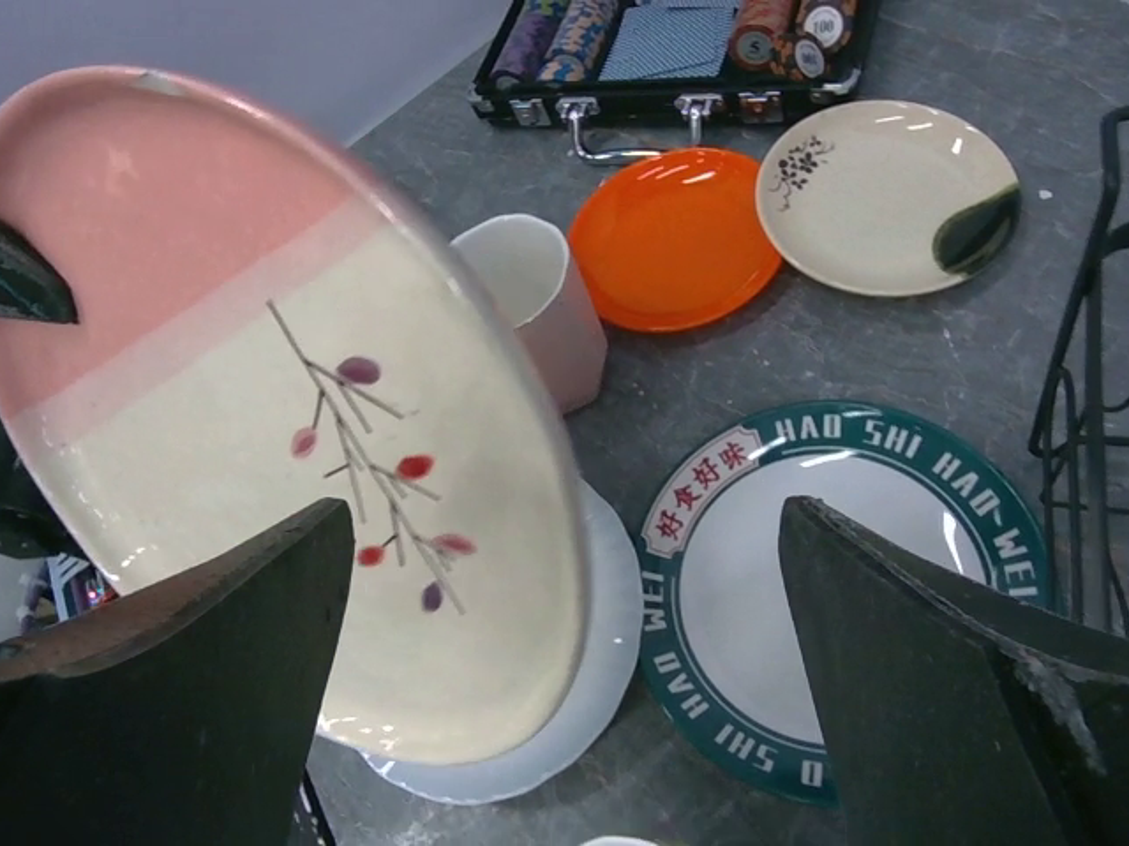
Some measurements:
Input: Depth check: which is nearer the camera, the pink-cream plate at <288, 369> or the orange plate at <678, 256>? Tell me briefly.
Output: The pink-cream plate, it seems.
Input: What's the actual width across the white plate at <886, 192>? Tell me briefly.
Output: Roughly 5.9 in.
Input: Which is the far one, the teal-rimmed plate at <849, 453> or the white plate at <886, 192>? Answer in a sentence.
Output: The white plate is further away.
